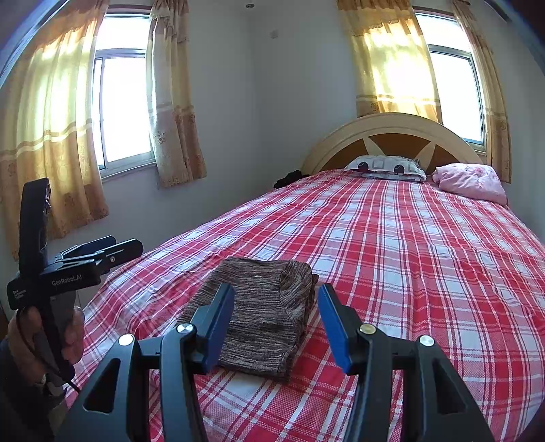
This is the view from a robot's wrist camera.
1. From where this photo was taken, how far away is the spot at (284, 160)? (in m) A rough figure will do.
About 2.14 metres
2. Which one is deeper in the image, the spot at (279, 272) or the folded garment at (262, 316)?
The spot at (279, 272)
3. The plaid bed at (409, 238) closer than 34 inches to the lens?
Yes
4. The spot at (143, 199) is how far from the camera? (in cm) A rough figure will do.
About 124 centimetres
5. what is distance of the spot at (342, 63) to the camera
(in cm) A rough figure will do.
About 140 centimetres
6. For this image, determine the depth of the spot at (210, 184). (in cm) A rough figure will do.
About 171 centimetres
